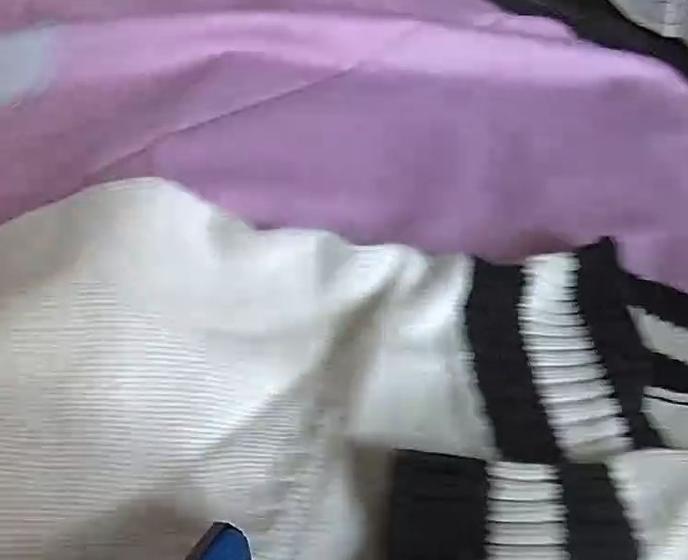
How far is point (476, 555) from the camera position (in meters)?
0.112

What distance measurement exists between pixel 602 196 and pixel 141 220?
0.688ft

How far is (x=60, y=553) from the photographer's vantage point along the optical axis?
10.3 centimetres

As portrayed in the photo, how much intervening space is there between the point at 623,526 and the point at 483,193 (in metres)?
0.157

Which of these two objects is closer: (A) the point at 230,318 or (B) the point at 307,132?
(A) the point at 230,318

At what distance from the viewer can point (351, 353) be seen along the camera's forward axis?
15.5 centimetres

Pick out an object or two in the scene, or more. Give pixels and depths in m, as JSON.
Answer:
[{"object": "sweater", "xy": [24, 432], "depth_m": 0.116}, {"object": "sheet", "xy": [395, 112], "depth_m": 0.271}]

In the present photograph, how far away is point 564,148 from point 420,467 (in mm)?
217

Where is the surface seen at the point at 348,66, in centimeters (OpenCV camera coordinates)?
(-0.2, -11.3, 29.1)

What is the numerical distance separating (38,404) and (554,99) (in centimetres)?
30.8

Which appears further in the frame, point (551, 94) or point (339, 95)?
point (551, 94)

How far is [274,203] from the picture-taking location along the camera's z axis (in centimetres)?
20.4

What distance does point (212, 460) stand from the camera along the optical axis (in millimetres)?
123

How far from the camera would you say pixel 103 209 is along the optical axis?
15.6cm

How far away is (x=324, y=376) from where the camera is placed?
14.7cm

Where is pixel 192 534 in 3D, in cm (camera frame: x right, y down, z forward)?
(-3.5, 5.2, 11.1)

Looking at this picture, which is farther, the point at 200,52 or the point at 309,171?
the point at 200,52

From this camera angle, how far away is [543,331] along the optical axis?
0.178m
